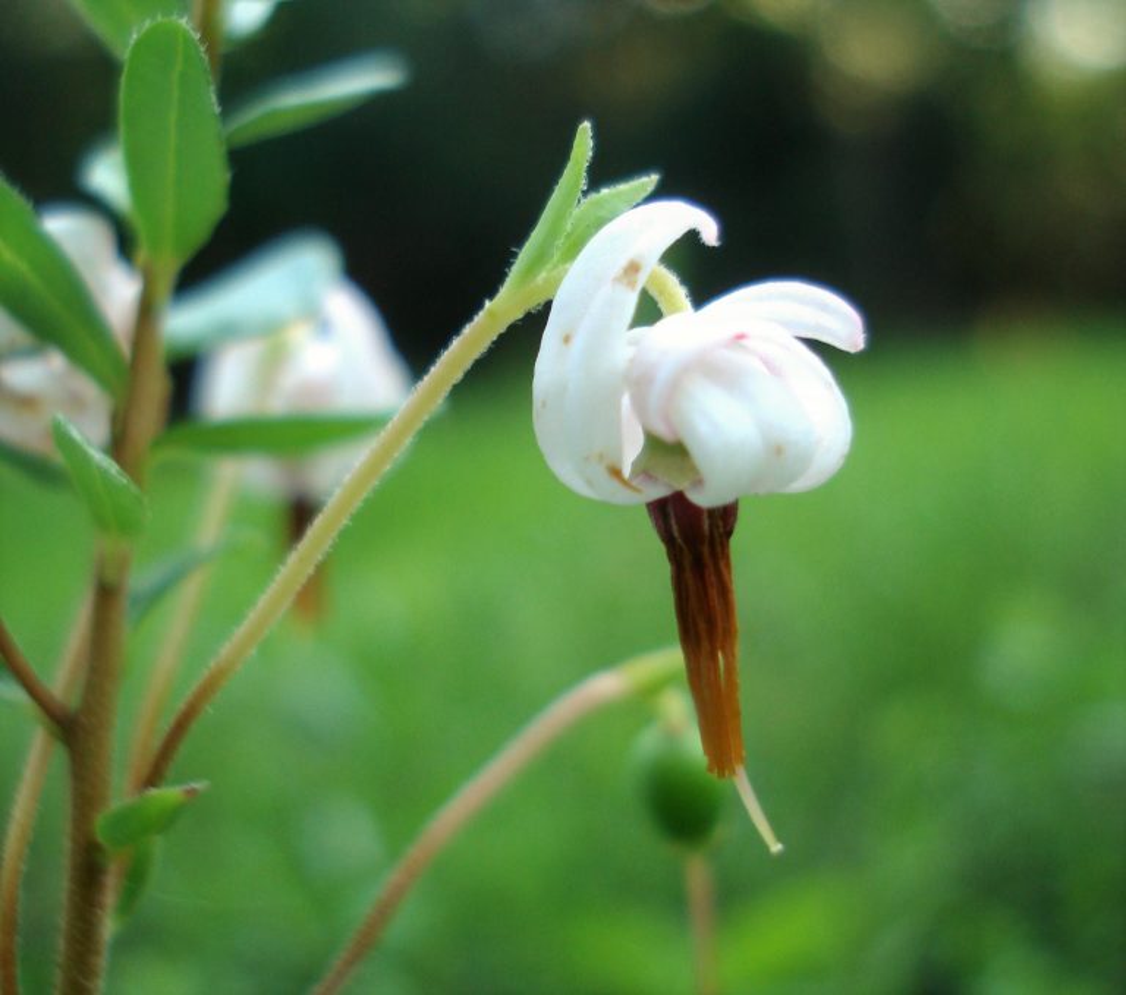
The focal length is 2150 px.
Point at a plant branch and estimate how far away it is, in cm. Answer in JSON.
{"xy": [349, 506], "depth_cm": 4.6}
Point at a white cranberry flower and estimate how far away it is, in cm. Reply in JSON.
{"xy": [691, 425], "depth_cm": 4.2}
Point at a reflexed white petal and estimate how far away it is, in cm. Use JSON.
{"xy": [603, 350], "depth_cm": 4.2}
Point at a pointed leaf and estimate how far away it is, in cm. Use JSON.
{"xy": [170, 144], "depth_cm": 5.2}
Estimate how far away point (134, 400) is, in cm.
5.4
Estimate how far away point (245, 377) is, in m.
0.07
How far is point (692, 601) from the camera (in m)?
0.04
